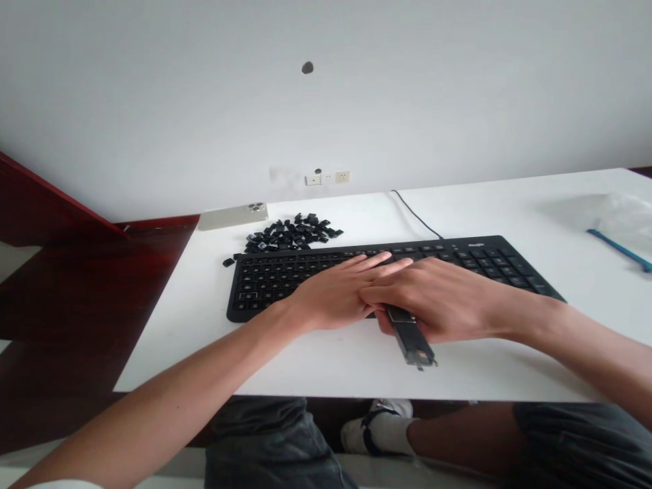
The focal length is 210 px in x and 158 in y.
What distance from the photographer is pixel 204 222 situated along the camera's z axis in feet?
1.456

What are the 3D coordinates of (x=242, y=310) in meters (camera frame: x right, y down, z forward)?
(-0.122, 0.128, 0.292)

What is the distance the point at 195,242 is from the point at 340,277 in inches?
12.76

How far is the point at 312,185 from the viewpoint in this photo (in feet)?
4.203

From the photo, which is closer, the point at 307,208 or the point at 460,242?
the point at 460,242

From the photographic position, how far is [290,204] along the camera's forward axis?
482 mm

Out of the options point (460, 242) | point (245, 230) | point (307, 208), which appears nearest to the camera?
point (460, 242)

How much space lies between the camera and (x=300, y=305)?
24.6 centimetres

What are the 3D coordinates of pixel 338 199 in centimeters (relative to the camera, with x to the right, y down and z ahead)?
(2.6, -13.5, 49.0)

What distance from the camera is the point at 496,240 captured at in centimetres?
37.2

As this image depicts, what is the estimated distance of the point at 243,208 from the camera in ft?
1.557

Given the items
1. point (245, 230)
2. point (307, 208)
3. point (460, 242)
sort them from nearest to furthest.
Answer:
point (460, 242), point (245, 230), point (307, 208)

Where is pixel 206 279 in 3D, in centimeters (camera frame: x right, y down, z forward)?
(-20.9, 8.0, 33.8)

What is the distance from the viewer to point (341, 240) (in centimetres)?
39.8

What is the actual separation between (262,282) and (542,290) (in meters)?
0.365

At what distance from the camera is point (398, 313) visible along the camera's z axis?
0.220 m

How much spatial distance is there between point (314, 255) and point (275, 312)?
143 millimetres

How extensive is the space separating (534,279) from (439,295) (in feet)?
0.654

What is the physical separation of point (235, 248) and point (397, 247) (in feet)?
0.951

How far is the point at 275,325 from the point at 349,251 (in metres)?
0.187

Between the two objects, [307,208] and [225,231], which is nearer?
[225,231]

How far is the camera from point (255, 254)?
355 mm
